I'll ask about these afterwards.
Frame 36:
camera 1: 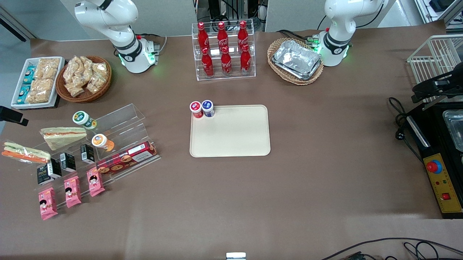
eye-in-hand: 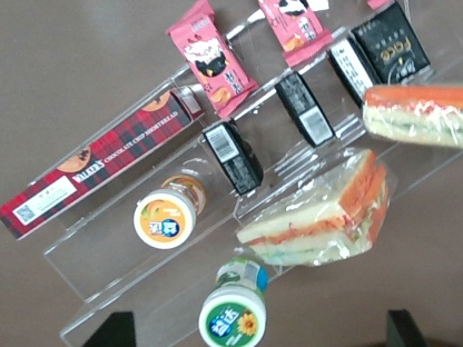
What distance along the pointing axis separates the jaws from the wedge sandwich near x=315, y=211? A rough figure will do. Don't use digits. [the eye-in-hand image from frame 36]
one hundred seventy-one millimetres
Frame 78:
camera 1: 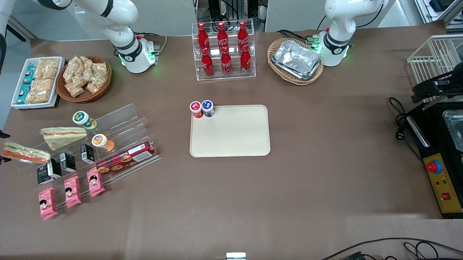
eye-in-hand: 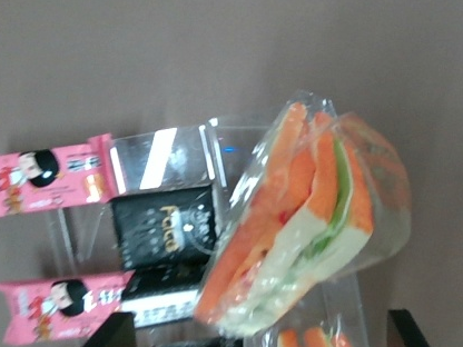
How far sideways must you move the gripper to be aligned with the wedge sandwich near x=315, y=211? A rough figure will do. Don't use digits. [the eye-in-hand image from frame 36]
right by twenty-seven millimetres
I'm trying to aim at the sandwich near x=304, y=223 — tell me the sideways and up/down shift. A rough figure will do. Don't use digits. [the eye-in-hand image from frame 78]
right by fifteen millimetres; up by twenty-seven millimetres
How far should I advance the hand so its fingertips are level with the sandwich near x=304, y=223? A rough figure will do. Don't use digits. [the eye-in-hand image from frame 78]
twenty-five millimetres
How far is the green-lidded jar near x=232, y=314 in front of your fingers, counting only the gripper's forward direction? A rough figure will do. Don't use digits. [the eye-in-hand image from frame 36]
one hundred eighty-six millimetres
